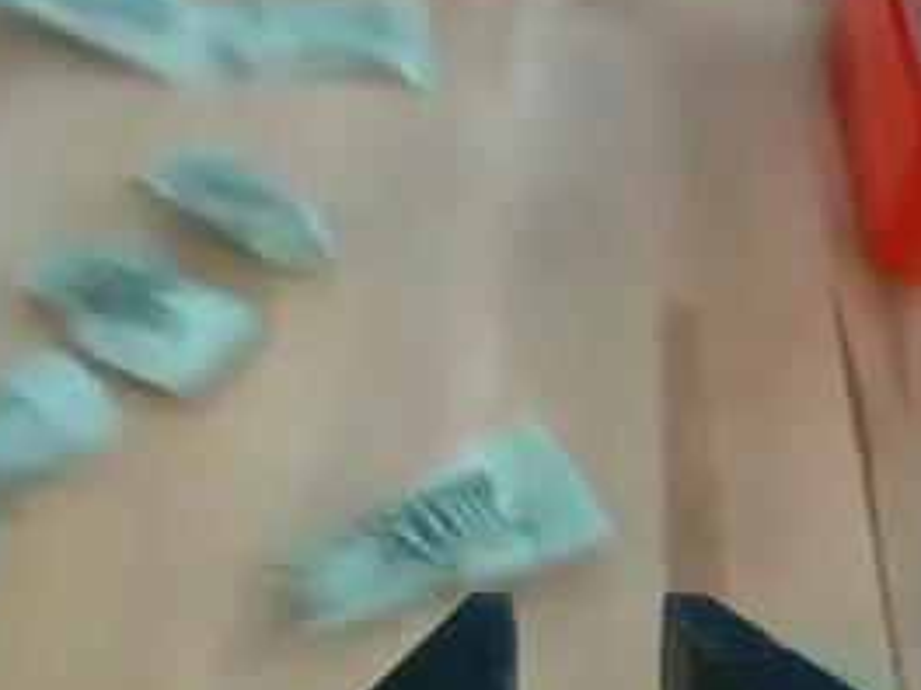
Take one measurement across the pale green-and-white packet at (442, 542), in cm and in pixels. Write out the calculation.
Actual size ~ 5.9 cm
Opposite edges: (301, 613), (579, 474)
Size in the image = sqrt((579 - 301)**2 + (613 - 474)**2) = 311 px
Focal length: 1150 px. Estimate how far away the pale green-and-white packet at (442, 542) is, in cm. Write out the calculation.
Distance from the camera = focal length * actual size / size in the image = 1150 * 5.9 / 311 = 21.8 cm
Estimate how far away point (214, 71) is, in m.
0.314
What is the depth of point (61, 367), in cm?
22.9
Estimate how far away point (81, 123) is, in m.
0.294
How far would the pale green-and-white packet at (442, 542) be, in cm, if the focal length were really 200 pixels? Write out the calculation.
Distance from the camera = focal length * actual size / size in the image = 200 * 5.9 / 311 = 3.8 cm
